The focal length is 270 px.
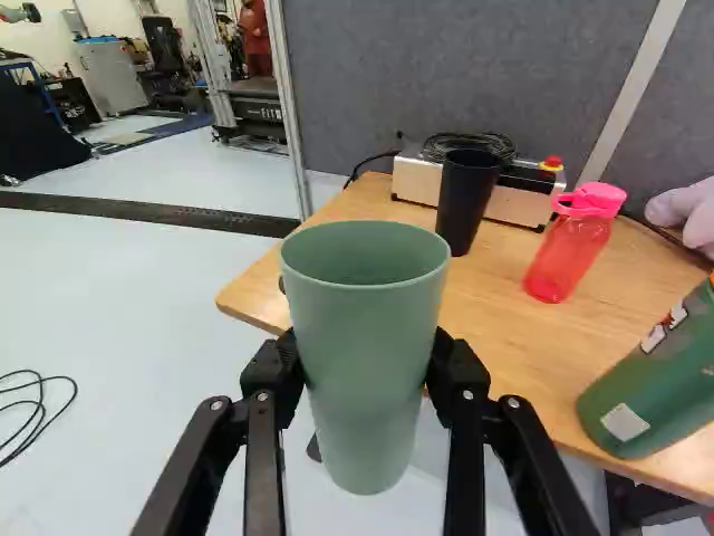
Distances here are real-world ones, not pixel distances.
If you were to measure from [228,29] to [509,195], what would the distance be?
6.859 meters

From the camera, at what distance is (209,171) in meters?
2.647

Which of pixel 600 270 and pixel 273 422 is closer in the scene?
pixel 273 422

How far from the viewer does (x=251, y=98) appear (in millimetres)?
2716

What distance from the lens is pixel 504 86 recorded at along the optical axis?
0.601 m

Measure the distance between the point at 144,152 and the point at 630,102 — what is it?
4330mm

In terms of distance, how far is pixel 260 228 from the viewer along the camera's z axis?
185.0cm

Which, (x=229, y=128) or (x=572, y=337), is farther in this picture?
(x=229, y=128)

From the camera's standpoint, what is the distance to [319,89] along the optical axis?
772mm

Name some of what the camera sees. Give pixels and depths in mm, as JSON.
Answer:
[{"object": "bench", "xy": [502, 335], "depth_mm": 365}, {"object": "translucent pink bottle", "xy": [567, 250], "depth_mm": 354}, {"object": "green cup", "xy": [364, 357], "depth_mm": 112}, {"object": "straight-sided black tumbler", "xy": [465, 201], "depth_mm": 422}]

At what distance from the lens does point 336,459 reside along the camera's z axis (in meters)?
0.158

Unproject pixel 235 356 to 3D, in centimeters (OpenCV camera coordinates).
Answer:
(-54.9, 32.4, 110.5)

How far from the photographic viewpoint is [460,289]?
43.2 cm

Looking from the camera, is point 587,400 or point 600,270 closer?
point 587,400

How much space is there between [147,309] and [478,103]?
5.297ft

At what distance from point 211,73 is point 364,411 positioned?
12.029 ft

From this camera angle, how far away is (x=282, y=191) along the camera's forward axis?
229.2 centimetres

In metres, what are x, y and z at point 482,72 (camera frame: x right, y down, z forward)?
(0.264, -0.475, 0.601)
